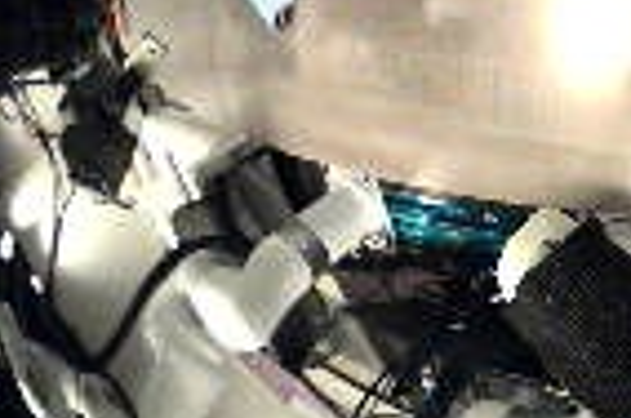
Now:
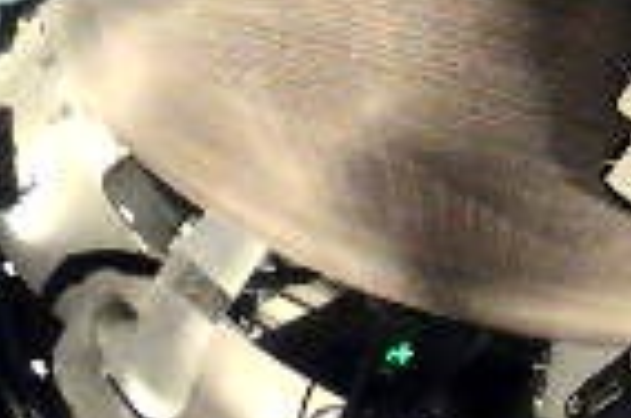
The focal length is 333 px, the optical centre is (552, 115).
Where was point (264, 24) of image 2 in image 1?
[471, 19]
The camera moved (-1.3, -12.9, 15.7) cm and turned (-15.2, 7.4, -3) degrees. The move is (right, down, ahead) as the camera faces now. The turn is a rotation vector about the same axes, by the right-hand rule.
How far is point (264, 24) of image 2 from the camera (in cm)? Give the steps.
Match in image 1: (471, 19)
Lens distortion: too large to triangulate
Depth by eye ≈ 7.6 cm
